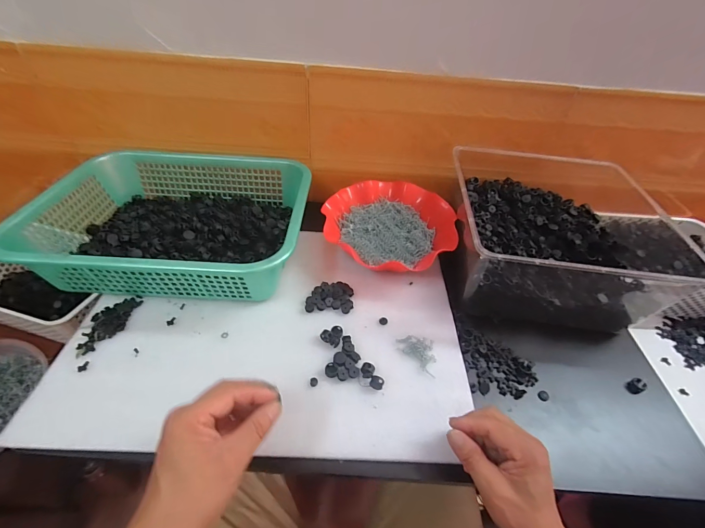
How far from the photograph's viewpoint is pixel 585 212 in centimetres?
62.8

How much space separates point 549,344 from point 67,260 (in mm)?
645

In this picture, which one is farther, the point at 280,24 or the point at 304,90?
the point at 280,24

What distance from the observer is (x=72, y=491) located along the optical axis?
2.515ft

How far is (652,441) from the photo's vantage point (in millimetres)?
403

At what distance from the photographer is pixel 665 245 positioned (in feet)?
2.23

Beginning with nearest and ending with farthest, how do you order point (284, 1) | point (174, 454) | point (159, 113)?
point (174, 454) → point (159, 113) → point (284, 1)

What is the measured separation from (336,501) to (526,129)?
109.2 cm

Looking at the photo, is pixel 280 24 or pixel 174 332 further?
pixel 280 24

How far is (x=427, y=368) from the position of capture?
1.419ft

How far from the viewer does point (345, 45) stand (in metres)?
1.15

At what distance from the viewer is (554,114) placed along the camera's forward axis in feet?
1.98

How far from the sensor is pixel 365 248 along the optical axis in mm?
556

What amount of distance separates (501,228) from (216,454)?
519mm

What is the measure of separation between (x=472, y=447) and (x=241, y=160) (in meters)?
0.59

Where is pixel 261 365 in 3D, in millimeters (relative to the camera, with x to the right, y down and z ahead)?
(-117, 130, 423)

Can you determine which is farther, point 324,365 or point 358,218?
point 358,218

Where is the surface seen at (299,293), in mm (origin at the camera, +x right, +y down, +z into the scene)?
(-81, 46, 506)

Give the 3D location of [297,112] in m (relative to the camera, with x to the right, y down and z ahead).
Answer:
(-0.096, -0.267, 0.582)

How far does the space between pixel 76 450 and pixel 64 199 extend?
1.265ft

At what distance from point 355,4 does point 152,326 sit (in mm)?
1173

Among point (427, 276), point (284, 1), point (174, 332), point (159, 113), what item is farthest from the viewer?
point (284, 1)

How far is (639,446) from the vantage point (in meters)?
0.40
